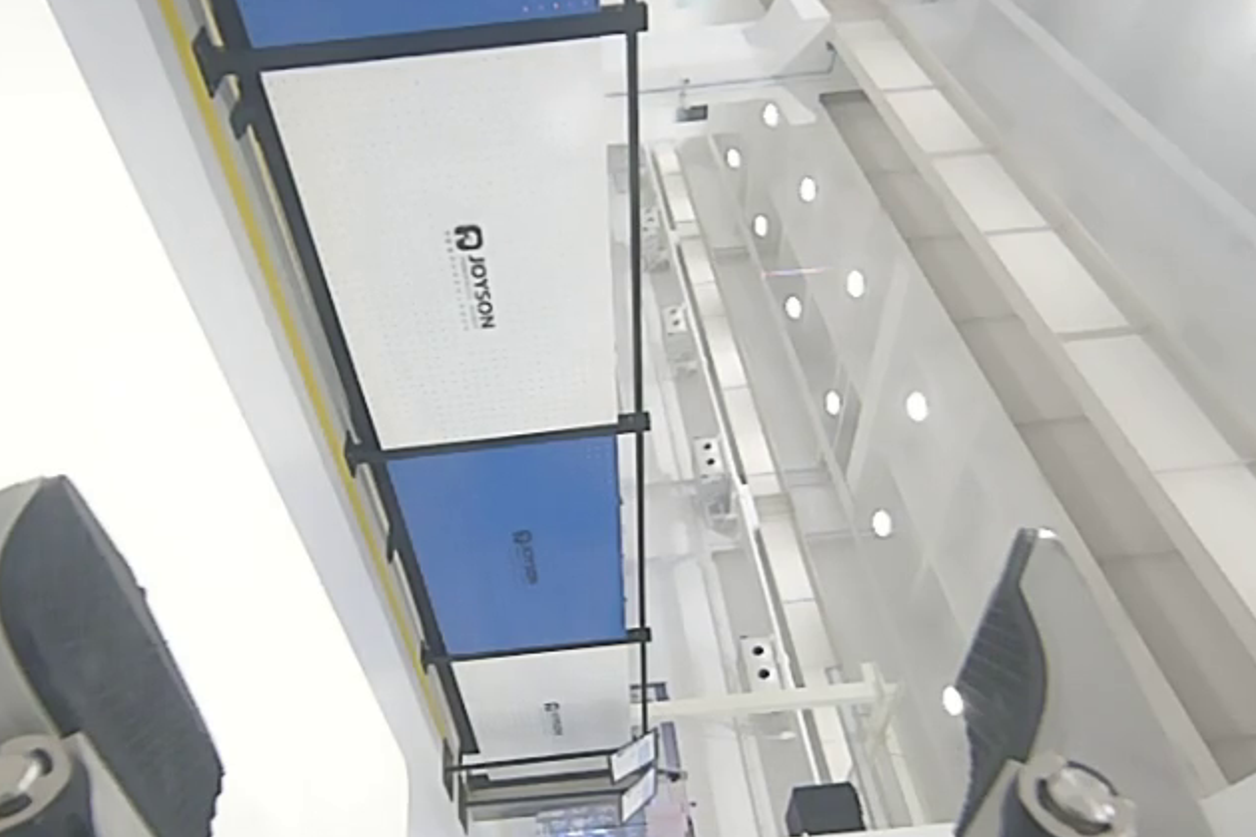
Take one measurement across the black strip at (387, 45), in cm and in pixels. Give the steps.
Real size ≈ 99.5 cm
Edge pixels: (224, 65), (646, 16)
Apparent size = √((646 − 224)² + (65 − 16)²) = 425 px
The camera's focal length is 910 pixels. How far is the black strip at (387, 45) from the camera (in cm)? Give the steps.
Depth = focal length × real size ÷ apparent size = 910 × 99.5 ÷ 425 = 213.0 cm
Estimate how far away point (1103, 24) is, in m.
3.894
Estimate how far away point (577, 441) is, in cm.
277.2
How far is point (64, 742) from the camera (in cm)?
7.9
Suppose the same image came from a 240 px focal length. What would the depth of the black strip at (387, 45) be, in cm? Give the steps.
Depth = focal length × real size ÷ apparent size = 240 × 99.5 ÷ 425 = 56.2 cm
